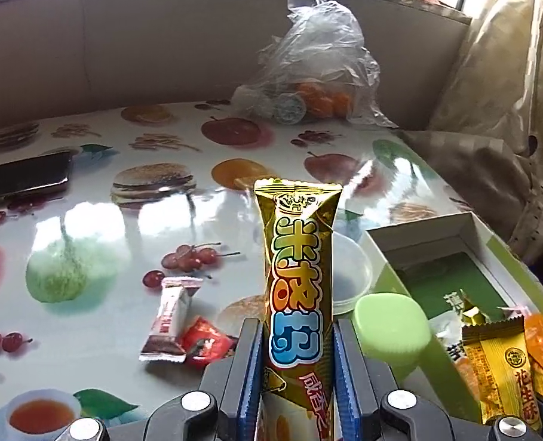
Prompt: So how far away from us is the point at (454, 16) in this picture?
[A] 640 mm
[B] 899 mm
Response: A

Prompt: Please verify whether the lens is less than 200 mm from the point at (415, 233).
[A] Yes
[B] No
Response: B

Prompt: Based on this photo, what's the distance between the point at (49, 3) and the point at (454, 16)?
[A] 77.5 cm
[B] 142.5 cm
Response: A

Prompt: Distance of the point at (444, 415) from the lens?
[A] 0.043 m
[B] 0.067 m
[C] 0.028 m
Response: B

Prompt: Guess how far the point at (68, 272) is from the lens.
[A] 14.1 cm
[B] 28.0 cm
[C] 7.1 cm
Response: B

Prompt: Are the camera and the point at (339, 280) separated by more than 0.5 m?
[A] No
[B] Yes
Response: A

